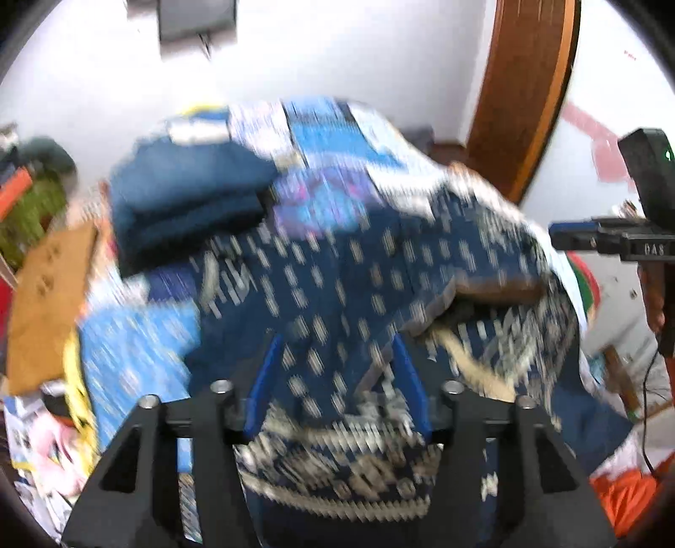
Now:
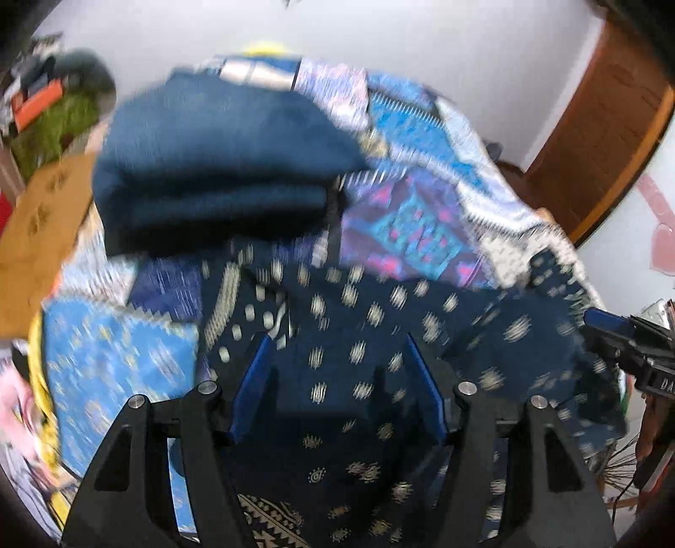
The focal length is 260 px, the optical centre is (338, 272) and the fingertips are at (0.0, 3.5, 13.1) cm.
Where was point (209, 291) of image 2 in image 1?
[198, 275]
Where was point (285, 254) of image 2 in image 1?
[241, 238]
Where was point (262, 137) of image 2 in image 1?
[212, 173]
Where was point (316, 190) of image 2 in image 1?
[252, 198]
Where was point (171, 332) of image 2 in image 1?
[178, 309]
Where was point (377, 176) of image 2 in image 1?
[297, 179]
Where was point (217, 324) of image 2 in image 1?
[208, 296]
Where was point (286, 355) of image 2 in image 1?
[253, 298]
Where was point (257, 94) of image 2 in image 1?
[201, 147]
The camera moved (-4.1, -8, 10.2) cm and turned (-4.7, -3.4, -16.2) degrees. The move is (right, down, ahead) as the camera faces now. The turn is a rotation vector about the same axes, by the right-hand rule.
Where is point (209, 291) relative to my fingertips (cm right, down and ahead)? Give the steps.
Match in image 1: (198, 275)
Lens distortion: too large to triangulate
Depth by eye ≈ 19.4 cm
Right of the camera ≈ -10.6 cm
Down from the camera ≈ 1.6 cm
From the fingertips = (right, down, depth) − fingertips = (-10.6, 1.6, 19.4) − (0.0, 3.5, 13.1) = (-10.6, -1.9, 6.3) cm
Would closing now pinch that exact spot? no
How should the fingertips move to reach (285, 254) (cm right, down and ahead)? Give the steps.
Match in image 1: (241, 238)
Lens distortion: small
With the camera's turn undone = (241, 238) rotated by (4.7, 3.4, 16.2) degrees = (273, 193)
Disparity in y = 193 − 254 = -61 px
Pixels from centre = 193 − 272 = -79 px
Depth = (focal length × move down − pixels from centre × move ahead) ÷ disparity = (260 × (-8) − (-79) × 10.2) ÷ (-61) = (-2080 − (-805.8)) ÷ (-61) = -1274.2 ÷ (-61) = 20.9 cm
Right of the camera = (x − centre x) × depth ÷ focal length = (285 − 338) × 20.9 ÷ 260 = -4.3 cm
Down from the camera = (y − centre y) × depth ÷ focal length = (254 − 272) × 20.9 ÷ 260 = -1.4 cm
From the fingertips = (right, down, depth) − fingertips = (-4.3, -1.4, 20.9) − (0.0, 3.5, 13.1) = (-4.3, -4.9, 7.8) cm
Would closing now pinch that exact spot? no
